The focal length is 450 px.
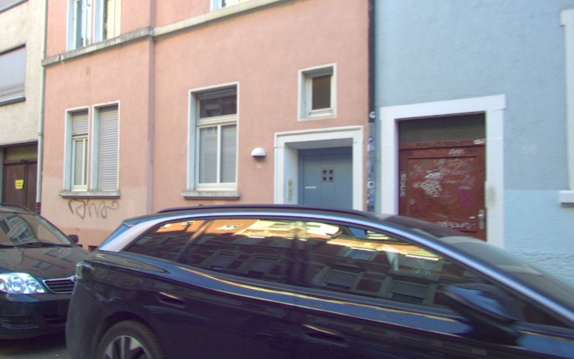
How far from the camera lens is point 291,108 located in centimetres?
744

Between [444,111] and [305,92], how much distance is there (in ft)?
7.05

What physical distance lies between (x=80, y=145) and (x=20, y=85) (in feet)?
10.8

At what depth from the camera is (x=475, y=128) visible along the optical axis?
6.37 m

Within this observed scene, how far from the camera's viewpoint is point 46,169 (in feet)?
34.4

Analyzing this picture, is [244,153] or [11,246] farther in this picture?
[244,153]

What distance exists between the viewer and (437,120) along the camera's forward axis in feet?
21.6

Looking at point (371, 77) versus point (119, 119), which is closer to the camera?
point (371, 77)

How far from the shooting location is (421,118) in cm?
668

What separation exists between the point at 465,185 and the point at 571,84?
5.29 ft

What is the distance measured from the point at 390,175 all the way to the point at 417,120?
86cm

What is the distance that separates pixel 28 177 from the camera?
11.7 metres

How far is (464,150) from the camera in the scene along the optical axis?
21.0 ft

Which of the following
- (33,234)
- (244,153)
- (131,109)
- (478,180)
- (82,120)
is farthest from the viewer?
(82,120)

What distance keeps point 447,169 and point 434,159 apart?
22 cm

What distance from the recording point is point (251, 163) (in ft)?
25.5

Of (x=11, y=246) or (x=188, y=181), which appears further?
(x=188, y=181)

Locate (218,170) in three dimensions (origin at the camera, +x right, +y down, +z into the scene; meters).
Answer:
(-1.29, -0.16, 8.35)

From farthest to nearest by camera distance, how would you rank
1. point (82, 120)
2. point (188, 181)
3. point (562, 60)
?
point (82, 120), point (188, 181), point (562, 60)

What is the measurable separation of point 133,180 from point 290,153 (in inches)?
139

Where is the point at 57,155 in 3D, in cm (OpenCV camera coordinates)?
(-558, -57, 1028)

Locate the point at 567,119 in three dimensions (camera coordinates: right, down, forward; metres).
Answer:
(3.22, -0.68, 5.74)

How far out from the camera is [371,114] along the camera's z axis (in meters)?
6.70
